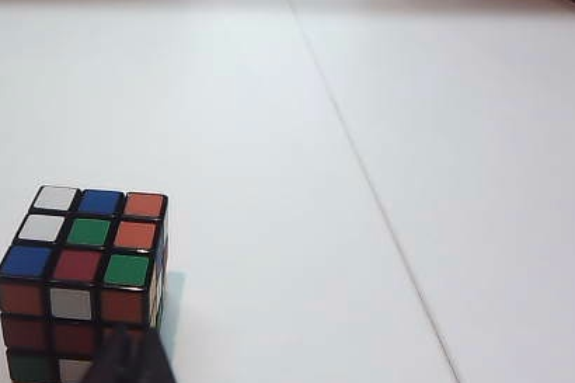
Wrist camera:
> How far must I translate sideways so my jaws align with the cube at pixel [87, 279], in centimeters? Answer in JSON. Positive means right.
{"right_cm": -3.4}
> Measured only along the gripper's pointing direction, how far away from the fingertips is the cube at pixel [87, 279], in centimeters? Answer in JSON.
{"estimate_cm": 10.3}
